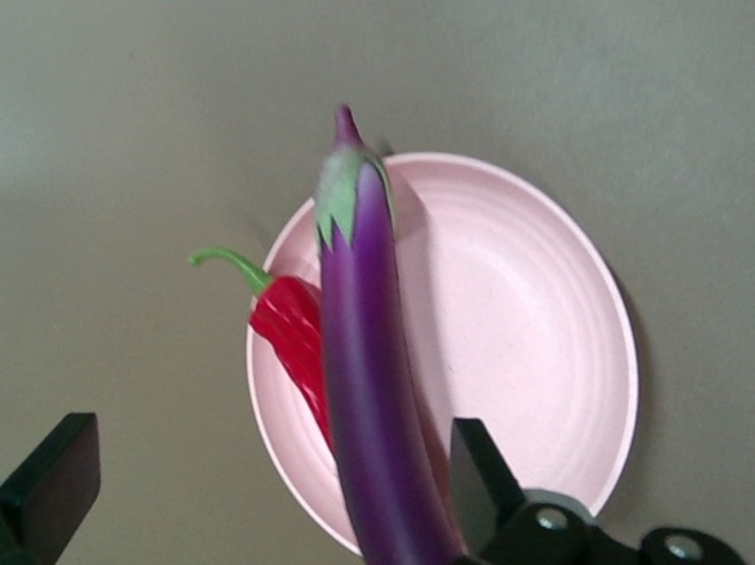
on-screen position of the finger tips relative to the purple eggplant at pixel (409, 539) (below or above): above
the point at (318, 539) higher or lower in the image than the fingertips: lower
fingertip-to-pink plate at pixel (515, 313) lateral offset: 105 mm to the right
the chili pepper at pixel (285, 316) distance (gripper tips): 146 mm
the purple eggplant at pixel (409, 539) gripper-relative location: 49 mm to the right, 70 mm down, 69 mm forward
